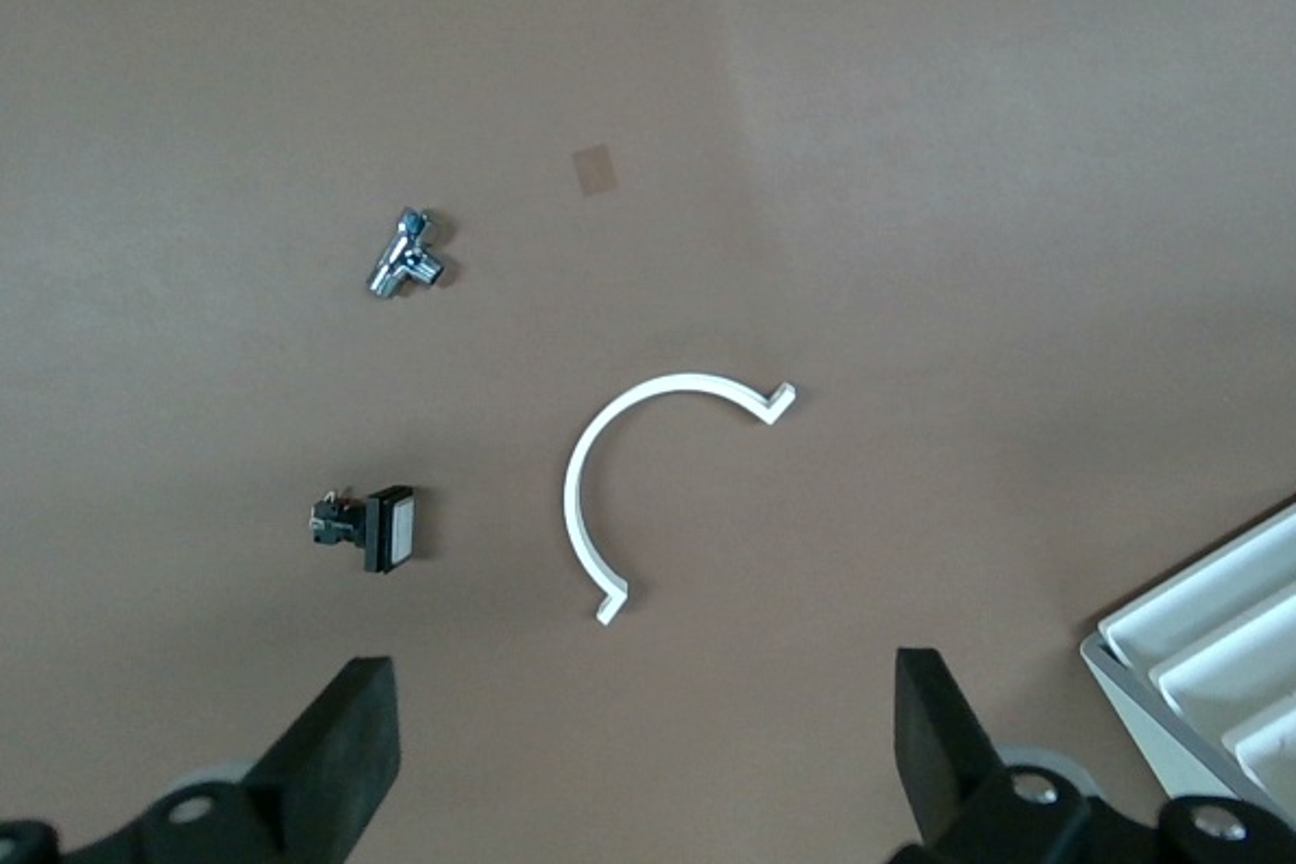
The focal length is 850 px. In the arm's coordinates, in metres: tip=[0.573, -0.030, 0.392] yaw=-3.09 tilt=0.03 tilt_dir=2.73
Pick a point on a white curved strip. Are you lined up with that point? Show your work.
White curved strip: at (676, 384)
Where the gripper would land: (672, 386)
Offset right in the image: about 0.002 m
Offset up in the image: about 0.002 m
Image right, in the arm's axes = (cos(yaw), sin(yaw)) = (cos(-3.09), sin(-3.09)) = (-0.999, -0.052)
Image up, in the arm's axes = (-sin(yaw), cos(yaw)) = (0.052, -0.999)
Move = offset right * image right + offset up * image up = 0.002 * (-0.999, -0.052) + 0.002 * (0.052, -0.999) = (-0.002, -0.002) m
Target = tip + move = (0.573, -0.030) + (-0.002, -0.002) = (0.571, -0.032) m
Distance to move = sqrt((-0.002)^2 + (-0.002)^2) = 0.003 m
Lined up (within 0.02 m)? 0.003 < 0.02, so yes
